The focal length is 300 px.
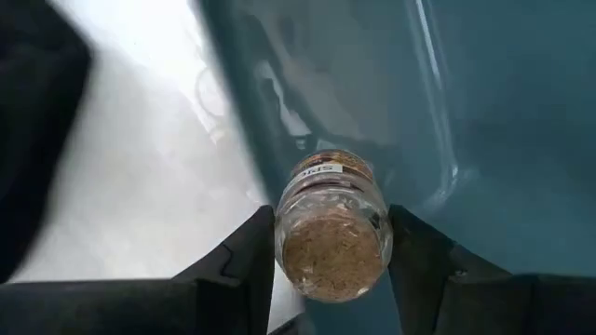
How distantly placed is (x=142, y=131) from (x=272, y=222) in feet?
0.568

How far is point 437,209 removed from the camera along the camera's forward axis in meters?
0.258

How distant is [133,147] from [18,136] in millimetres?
63

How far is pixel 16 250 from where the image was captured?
0.202 m

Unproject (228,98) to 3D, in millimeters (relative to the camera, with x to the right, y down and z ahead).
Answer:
(-54, -55, 229)

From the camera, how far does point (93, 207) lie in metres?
0.222

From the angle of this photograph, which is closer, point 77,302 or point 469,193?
point 77,302

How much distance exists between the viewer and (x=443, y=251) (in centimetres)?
7.1

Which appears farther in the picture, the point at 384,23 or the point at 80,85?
the point at 384,23

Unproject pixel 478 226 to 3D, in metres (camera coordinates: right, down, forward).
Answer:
(0.132, 0.042, 0.222)

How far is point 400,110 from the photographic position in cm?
24.9

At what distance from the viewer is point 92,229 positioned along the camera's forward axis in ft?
0.736

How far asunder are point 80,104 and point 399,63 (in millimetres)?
240

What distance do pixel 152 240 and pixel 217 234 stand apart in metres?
0.050

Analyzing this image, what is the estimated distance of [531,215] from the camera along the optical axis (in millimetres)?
194

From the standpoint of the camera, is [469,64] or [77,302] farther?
[469,64]

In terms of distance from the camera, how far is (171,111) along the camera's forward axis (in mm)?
223

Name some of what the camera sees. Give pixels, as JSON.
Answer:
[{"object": "small clear jar", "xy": [332, 228]}]
